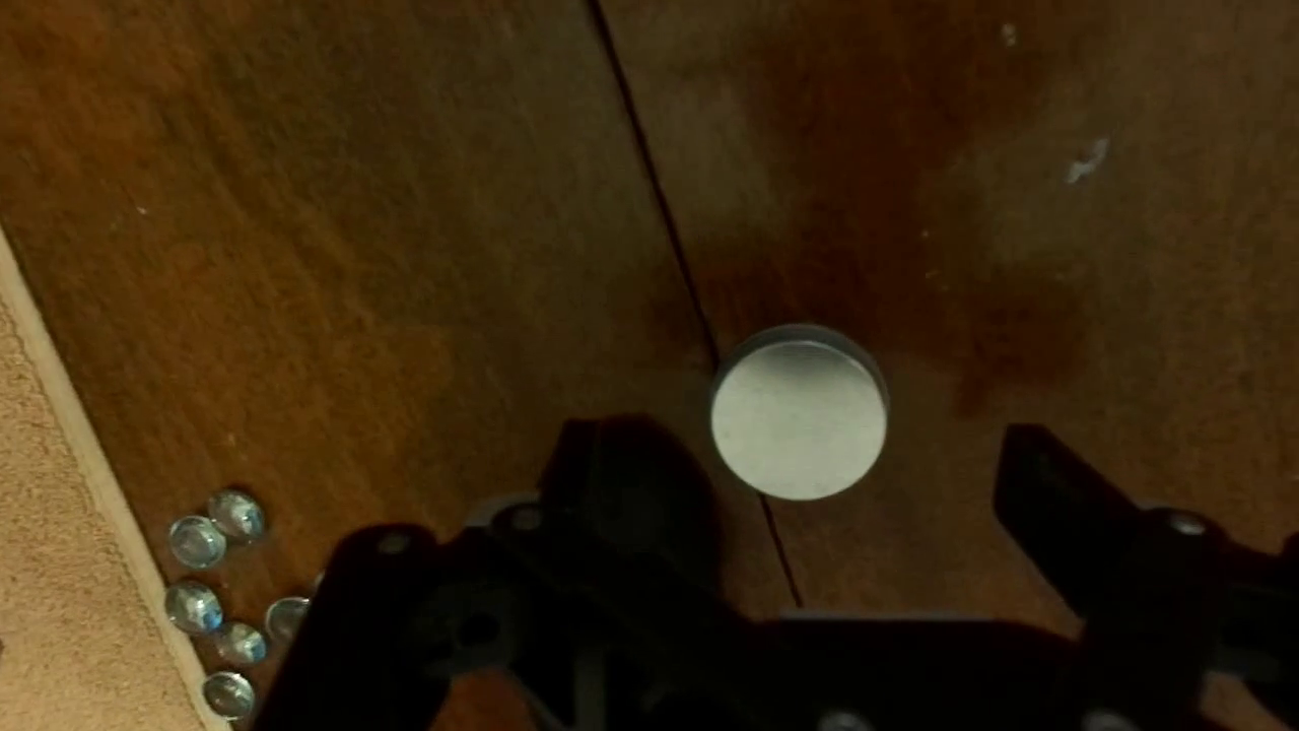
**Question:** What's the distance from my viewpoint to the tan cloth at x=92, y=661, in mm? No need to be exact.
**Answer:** ~275 mm

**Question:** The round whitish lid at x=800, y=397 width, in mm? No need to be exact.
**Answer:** ~41 mm

